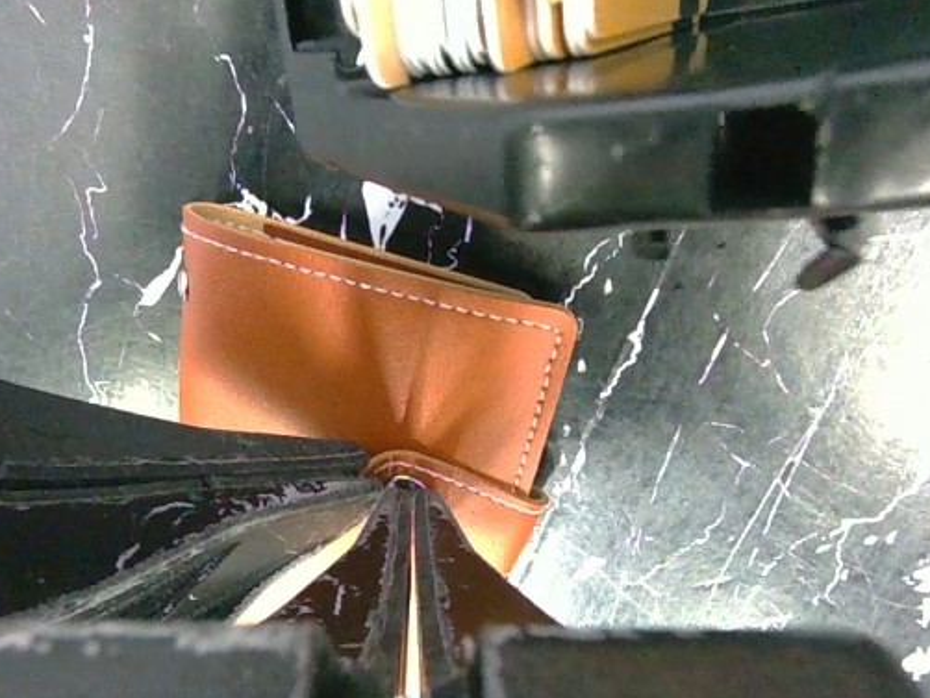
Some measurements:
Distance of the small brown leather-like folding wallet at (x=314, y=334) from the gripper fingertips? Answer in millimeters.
41 millimeters

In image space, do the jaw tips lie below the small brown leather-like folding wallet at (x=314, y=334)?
yes

